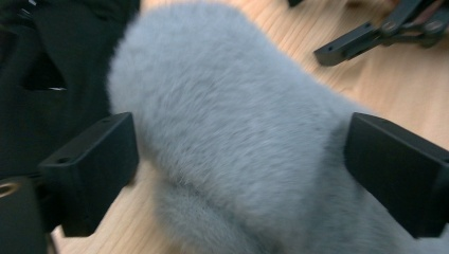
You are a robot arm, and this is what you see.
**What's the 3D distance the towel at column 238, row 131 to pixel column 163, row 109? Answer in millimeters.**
Looks like 35 mm.

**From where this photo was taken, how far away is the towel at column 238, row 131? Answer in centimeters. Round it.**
Approximately 10 cm.

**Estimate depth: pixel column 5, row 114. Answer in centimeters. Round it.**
I'd say 12 cm.

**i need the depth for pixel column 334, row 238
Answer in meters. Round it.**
Around 0.09 m.

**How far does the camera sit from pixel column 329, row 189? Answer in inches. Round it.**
About 4 in from the camera.

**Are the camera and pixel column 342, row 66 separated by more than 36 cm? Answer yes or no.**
no

